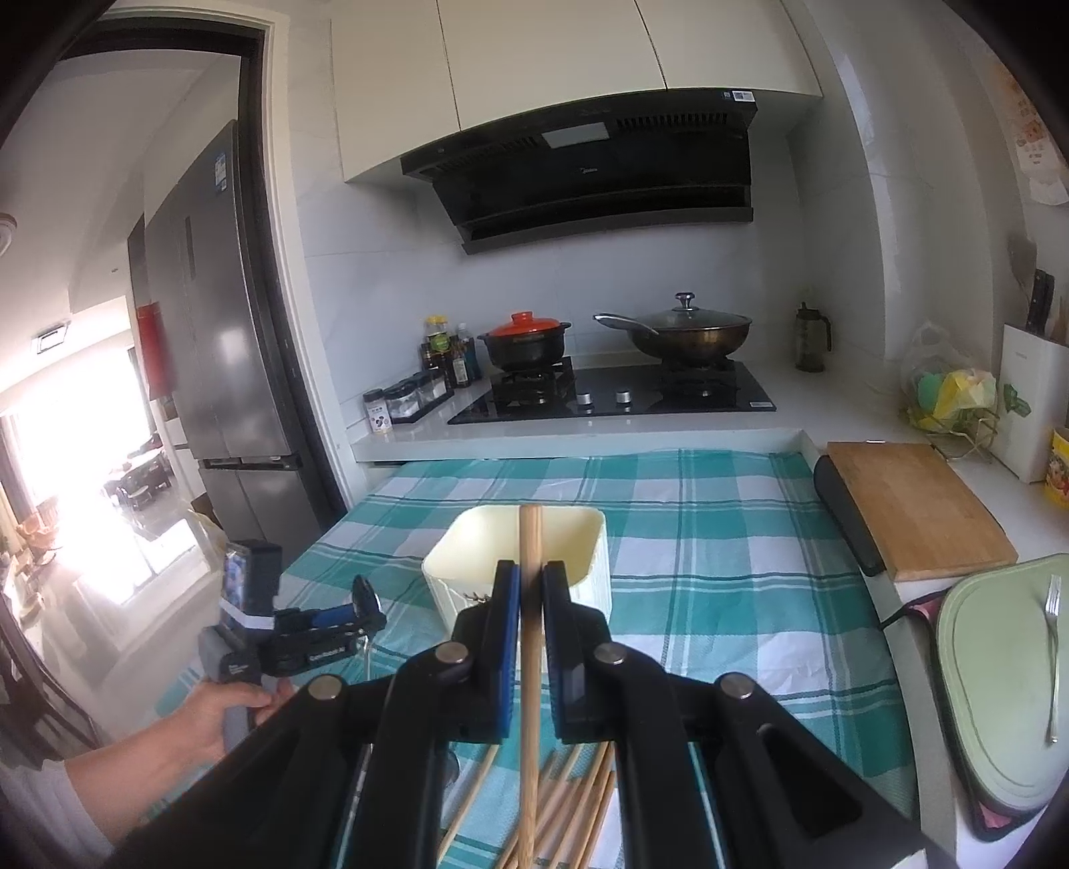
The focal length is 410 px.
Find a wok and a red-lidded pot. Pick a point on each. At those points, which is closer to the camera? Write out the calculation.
Wok: at (688, 336), depth: about 80.8 cm
Red-lidded pot: at (528, 342), depth: about 100.1 cm
Depths: 80.8 < 100.1
Closer to the camera: wok
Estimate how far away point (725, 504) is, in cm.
58.4
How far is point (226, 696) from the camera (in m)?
0.200
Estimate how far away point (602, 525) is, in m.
0.393
